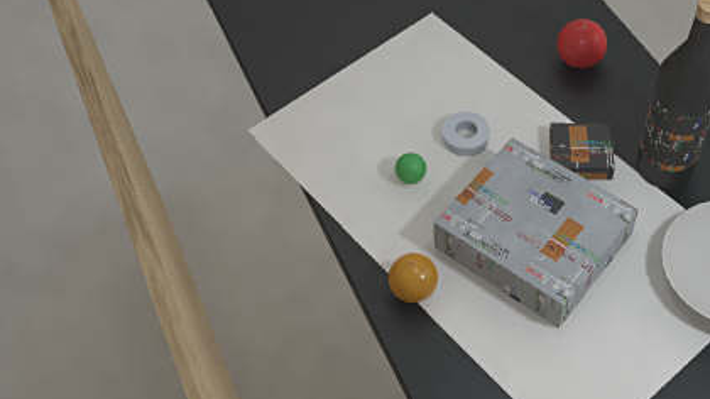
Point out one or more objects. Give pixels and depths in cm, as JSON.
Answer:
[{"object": "bottle", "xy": [683, 102], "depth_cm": 111.0}, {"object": "box", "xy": [535, 230], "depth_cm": 116.1}]

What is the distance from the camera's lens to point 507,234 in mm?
1162

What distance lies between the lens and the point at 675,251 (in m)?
1.174

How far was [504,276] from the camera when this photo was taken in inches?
45.31

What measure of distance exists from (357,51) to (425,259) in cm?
42.0

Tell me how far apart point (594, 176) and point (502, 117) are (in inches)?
6.38

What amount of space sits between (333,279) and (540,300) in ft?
3.876

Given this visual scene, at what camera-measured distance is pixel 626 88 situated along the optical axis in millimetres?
1358

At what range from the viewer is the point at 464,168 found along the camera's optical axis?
1.298 m

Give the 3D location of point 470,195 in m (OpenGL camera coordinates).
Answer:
(0.148, 0.005, -1.200)

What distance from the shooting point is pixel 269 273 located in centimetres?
230.5

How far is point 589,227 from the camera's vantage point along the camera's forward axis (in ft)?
3.796

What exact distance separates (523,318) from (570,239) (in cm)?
11.3

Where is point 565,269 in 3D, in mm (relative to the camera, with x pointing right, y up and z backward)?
(252, -84, -1126)

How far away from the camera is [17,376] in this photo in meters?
2.207
